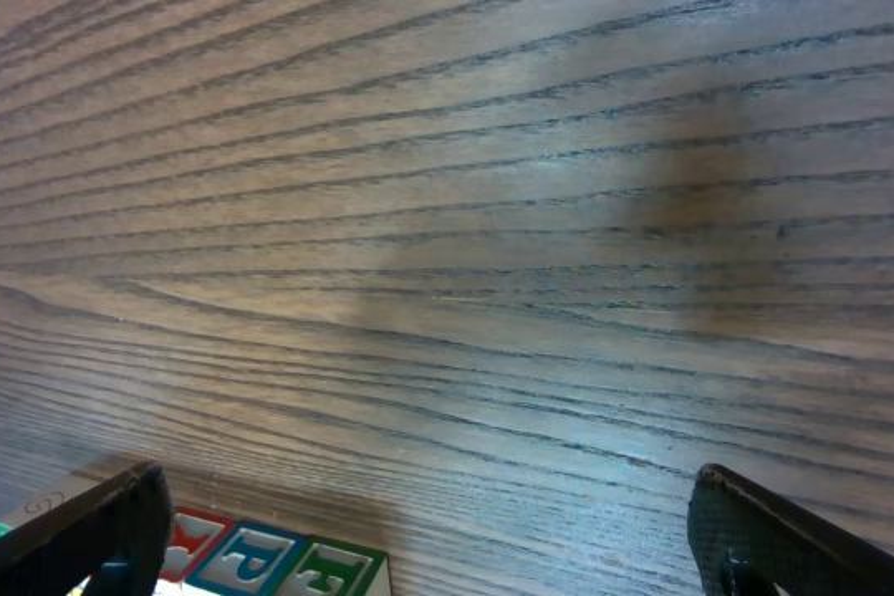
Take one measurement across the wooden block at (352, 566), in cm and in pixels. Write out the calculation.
Real size ≈ 3.1 cm
Edges: (292, 566), (388, 566)
Size in pixels = 388 - 292 = 96 px
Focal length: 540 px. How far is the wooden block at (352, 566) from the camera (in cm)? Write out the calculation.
Depth = focal length · real size / size in pixels = 540 · 3.1 / 96 = 17.4 cm
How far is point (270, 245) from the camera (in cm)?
15.1
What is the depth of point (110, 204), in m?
0.168
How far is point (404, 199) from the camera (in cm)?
13.2
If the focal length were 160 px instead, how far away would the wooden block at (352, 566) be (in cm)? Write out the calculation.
Depth = focal length · real size / size in pixels = 160 · 3.1 / 96 = 5.2 cm
